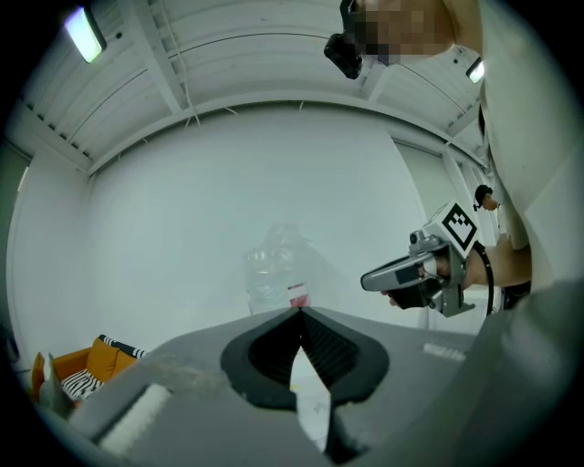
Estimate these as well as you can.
Prompt: Calculate the distance from the point located at (273,279) to point (384,312). In millimetres, please.
Response: 811 millimetres

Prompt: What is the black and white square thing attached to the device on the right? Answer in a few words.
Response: A square visual marker tag

Prompt: Depth to point (182,240), please. In millimetres, please.
Response: 739 millimetres

Prompt: Out of point (201,216) and point (365,196), which one is the farther away?
Response: point (365,196)

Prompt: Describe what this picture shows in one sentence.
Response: A fisheye view from a gripper over a gray table shows clear plastic items near a white wall, a person holding another gripper device on the right, and an orange sofa in the background on the left.

Prompt: camera distance: point (256,199) less than the point located at (273,279)? (Y/N)
Response: N

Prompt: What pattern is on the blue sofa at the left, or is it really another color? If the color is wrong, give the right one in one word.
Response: Orange

